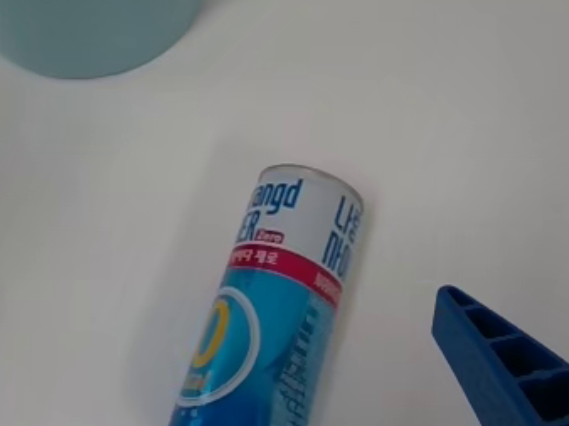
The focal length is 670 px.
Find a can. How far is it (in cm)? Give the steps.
Pixel: (263, 330)
Opposite edges: (213, 308), (328, 346)
Size in pixels = sqrt((328 - 213)^2 + (346 - 308)^2) = 121 px
Actual size ≈ 5.1 cm
Distance from the camera = focal length * actual size / size in pixels = 670 * 5.1 / 121 = 28.2 cm
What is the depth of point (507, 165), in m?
0.35
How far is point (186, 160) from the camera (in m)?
0.37
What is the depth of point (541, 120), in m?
0.37
